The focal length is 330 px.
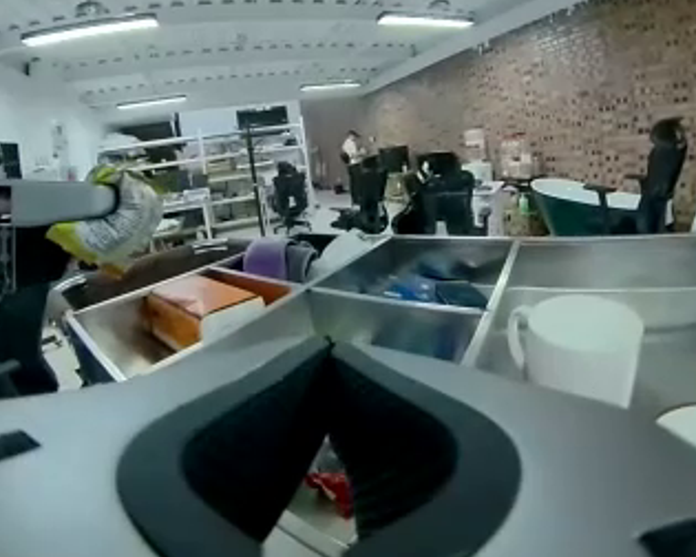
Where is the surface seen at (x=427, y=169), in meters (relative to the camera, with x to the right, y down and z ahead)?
(0.549, -0.725, 2.148)

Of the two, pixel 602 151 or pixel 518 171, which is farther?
pixel 518 171

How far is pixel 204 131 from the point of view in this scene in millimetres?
4072

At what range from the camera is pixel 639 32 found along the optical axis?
1.73m

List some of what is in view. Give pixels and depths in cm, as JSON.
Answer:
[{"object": "packet", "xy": [113, 219], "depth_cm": 20.8}]

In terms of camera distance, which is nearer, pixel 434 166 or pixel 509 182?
pixel 434 166

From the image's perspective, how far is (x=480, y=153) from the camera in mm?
3751

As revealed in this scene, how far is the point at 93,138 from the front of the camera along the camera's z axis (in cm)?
373.0

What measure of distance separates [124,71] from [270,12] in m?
2.20

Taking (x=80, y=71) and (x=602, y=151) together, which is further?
(x=80, y=71)

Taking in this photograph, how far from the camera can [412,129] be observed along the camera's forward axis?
192.47 inches

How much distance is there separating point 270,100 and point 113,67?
85.53 inches

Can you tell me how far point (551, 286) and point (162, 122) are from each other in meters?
5.02

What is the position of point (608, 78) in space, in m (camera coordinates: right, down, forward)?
(2.401, -1.624, 2.175)

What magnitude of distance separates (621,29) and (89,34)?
4451 mm

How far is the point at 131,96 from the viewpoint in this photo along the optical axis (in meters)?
3.59

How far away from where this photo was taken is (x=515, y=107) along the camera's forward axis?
319.0 cm

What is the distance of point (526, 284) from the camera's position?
459mm
